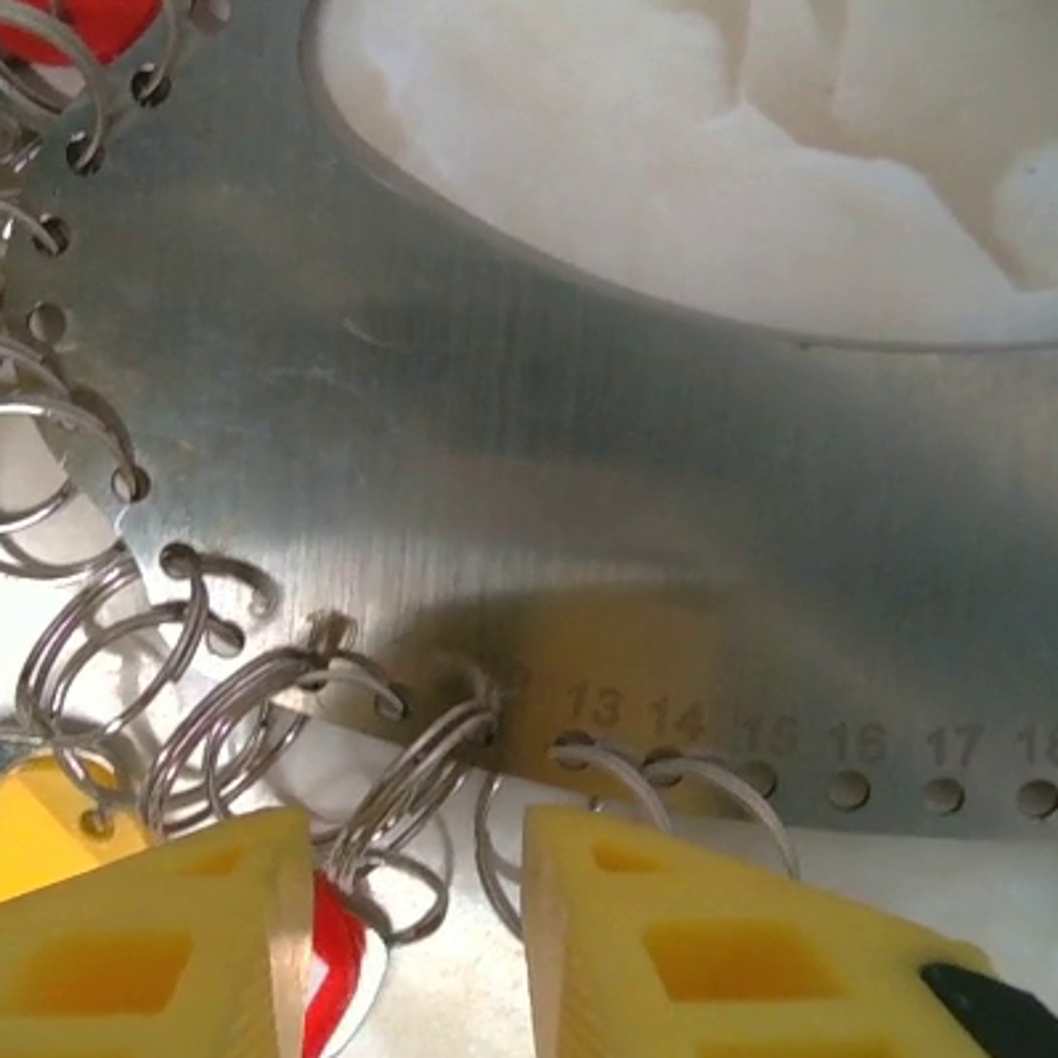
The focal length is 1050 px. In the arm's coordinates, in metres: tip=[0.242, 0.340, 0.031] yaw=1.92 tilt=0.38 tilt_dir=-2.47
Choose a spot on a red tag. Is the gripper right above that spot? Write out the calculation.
Red tag: at (332, 995)
Spot straight below the gripper: (440, 768)
Offset right in the image ≈ -0.011 m
Offset up in the image ≈ -0.026 m
Image right, in the arm's axes = (cos(yaw), sin(yaw)) = (cos(1.92), sin(1.92)) = (-0.342, 0.940)
Image up, in the arm's axes = (-sin(yaw), cos(yaw)) = (-0.940, -0.342)
Move = offset right × image right + offset up × image up = -0.011 × (-0.342, 0.940) + (-0.026) × (-0.940, -0.342) = (0.028, -0.001) m
Goal = tip + move = (0.242, 0.340) + (0.028, -0.001) = (0.270, 0.339) m
Distance to move = √(0.028² + (-0.001)²) = 0.028 m
Lined up (within 0.02 m)? 0.028 ≥ 0.02, so no
